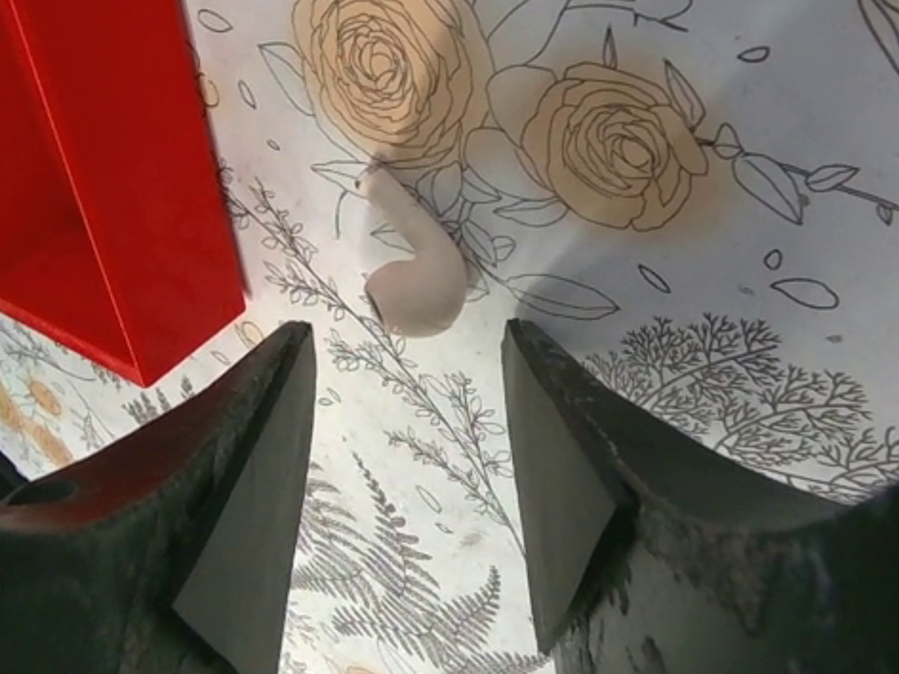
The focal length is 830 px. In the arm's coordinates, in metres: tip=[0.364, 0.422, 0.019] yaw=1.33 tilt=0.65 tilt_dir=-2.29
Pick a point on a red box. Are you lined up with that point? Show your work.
Red box: pixel (105, 256)
Spot straight below the gripper: (409, 337)
Error right in the picture ~ -0.056 m
Error up in the picture ~ 0.008 m
Picture right, in the arm's axes = (cos(yaw), sin(yaw)) = (cos(1.33), sin(1.33)) = (0.238, 0.971)
Picture up, in the arm's axes = (-sin(yaw), cos(yaw)) = (-0.971, 0.238)
Move = error right * picture right + error up * picture up = -0.056 * (0.238, 0.971) + 0.008 * (-0.971, 0.238) = (-0.021, -0.052) m
Goal = tip + move = (0.364, 0.422) + (-0.021, -0.052) = (0.343, 0.370) m
Distance to move = sqrt((-0.021)**2 + (-0.052)**2) = 0.056 m
Lined up (within 0.02 m)? 0.056 >= 0.02, so no
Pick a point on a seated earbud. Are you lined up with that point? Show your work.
Seated earbud: pixel (419, 284)
Spot straight below the gripper: (409, 337)
Error right in the picture ~ 0.001 m
Error up in the picture ~ 0.010 m
Picture right, in the arm's axes = (cos(yaw), sin(yaw)) = (cos(1.33), sin(1.33)) = (0.238, 0.971)
Picture up, in the arm's axes = (-sin(yaw), cos(yaw)) = (-0.971, 0.238)
Move = error right * picture right + error up * picture up = 0.001 * (0.238, 0.971) + 0.010 * (-0.971, 0.238) = (-0.009, 0.003) m
Goal = tip + move = (0.364, 0.422) + (-0.009, 0.003) = (0.355, 0.425) m
Distance to move = sqrt((-0.009)**2 + 0.003**2) = 0.009 m
Lined up (within 0.02 m)? 0.009 < 0.02, so yes
